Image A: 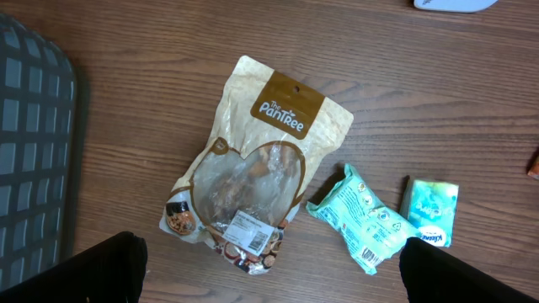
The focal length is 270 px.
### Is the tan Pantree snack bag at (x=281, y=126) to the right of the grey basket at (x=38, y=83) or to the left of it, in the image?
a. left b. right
b

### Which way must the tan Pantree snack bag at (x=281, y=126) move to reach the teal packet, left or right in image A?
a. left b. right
b

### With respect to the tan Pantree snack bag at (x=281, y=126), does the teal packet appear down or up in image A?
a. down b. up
a

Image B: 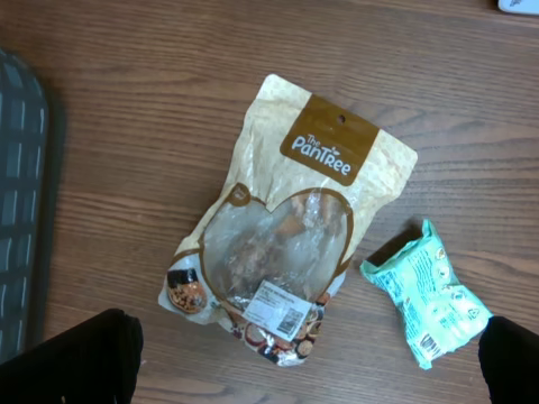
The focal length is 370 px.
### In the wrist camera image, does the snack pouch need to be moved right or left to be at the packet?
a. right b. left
a

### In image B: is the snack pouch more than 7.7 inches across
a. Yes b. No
b

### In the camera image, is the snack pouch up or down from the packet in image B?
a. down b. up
b

